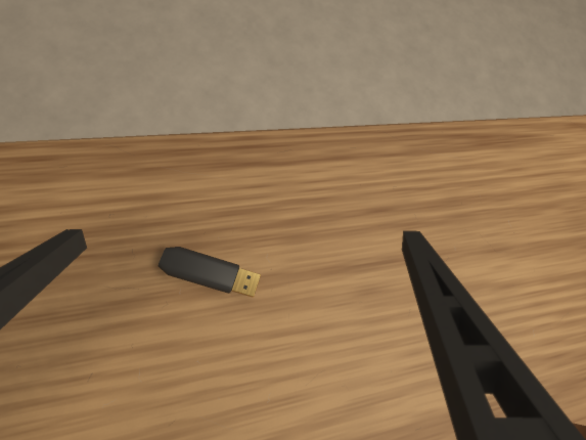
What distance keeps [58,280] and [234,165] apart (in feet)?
0.343

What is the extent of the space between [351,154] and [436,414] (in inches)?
6.16

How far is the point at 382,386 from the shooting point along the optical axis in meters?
0.212

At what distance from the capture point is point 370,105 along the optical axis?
45.41 inches

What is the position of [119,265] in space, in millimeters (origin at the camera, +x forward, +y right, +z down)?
(207, -87, 22)

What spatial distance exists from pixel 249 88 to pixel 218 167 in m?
0.932

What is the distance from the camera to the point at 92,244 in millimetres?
208

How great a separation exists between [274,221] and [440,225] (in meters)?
0.106

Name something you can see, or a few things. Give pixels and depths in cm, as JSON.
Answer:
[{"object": "plug", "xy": [208, 271], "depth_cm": 20.5}]

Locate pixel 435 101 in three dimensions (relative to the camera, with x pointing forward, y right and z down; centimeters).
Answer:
(120.2, 45.1, -37.5)

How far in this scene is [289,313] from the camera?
0.703ft

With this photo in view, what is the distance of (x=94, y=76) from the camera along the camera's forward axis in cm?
102.8

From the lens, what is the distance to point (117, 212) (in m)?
0.215

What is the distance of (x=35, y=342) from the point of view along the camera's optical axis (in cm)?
19.2

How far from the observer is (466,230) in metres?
0.248
